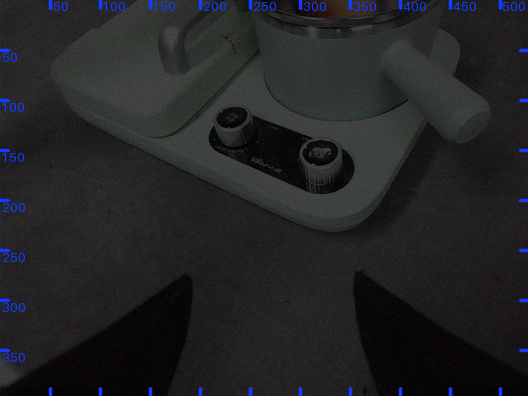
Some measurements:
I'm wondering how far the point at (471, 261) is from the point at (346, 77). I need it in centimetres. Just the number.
17.2
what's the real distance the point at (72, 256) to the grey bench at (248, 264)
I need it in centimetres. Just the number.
16.7
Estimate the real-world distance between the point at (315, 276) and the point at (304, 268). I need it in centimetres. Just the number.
1.2
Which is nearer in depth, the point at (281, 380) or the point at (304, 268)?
point at (281, 380)
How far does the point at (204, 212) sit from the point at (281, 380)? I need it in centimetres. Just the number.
16.2
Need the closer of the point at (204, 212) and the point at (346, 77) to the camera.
point at (346, 77)
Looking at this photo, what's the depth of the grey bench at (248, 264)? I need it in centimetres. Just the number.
31.5
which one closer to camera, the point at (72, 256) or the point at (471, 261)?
point at (471, 261)
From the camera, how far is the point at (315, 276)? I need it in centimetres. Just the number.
30.0
